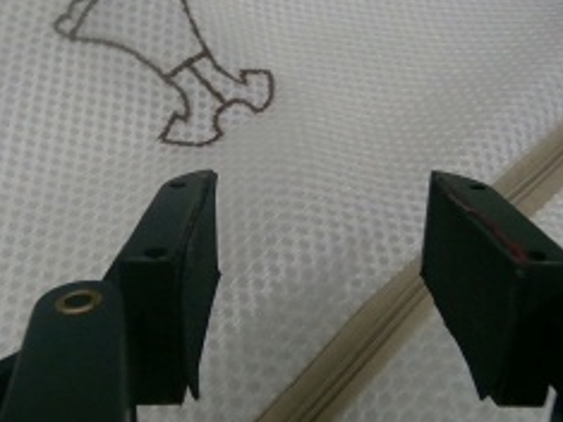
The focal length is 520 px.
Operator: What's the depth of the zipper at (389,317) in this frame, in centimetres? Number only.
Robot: 13.6
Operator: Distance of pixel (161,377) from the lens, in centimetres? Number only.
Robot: 7.8
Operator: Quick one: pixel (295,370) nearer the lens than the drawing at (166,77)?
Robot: yes
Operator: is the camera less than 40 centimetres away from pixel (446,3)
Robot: yes
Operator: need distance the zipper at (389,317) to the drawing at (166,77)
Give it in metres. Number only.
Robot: 0.104
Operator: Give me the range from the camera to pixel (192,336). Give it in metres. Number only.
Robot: 0.081
